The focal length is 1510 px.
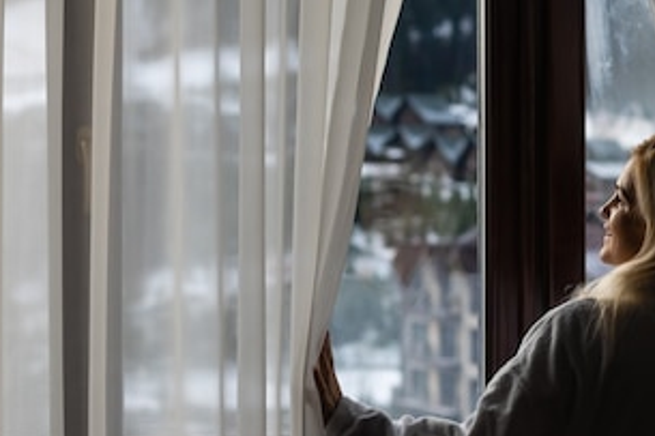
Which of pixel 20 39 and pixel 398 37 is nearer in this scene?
pixel 20 39

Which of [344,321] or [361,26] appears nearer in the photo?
[361,26]

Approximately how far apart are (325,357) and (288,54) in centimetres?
45

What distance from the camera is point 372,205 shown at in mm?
2695

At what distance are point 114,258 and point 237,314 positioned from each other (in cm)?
20

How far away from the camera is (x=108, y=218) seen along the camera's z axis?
87.7 inches

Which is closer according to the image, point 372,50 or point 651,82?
point 372,50

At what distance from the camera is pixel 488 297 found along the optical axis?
270 centimetres

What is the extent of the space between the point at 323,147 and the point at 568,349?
467mm

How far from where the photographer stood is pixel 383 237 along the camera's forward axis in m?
2.70

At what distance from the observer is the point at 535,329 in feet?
7.02

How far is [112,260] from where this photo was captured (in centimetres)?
223

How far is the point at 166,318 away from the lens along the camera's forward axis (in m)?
2.24

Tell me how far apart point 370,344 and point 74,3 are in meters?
0.83

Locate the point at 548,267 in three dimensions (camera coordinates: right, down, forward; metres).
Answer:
(0.40, 0.09, 2.70)

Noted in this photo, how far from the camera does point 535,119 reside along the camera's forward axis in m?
2.70

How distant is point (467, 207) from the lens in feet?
8.93

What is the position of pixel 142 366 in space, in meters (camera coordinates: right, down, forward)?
(-0.27, 0.22, 2.24)

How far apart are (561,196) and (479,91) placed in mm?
239

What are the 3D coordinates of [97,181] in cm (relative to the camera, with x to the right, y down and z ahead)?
(-34, -5, 223)
